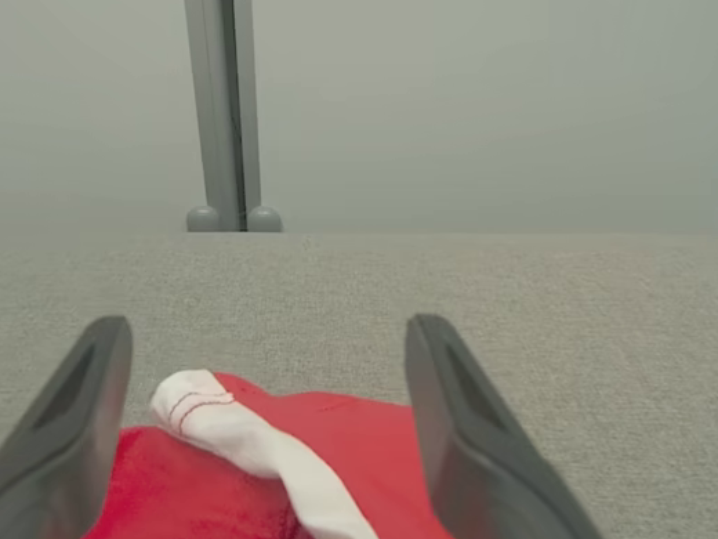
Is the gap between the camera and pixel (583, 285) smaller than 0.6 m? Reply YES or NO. YES
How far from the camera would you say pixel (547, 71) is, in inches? 28.1 in
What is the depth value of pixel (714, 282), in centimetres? 41.4 cm
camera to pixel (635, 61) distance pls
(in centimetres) 71.2 cm
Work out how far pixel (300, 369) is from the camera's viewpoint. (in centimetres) 30.8 cm
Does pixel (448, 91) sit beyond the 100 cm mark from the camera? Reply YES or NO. NO
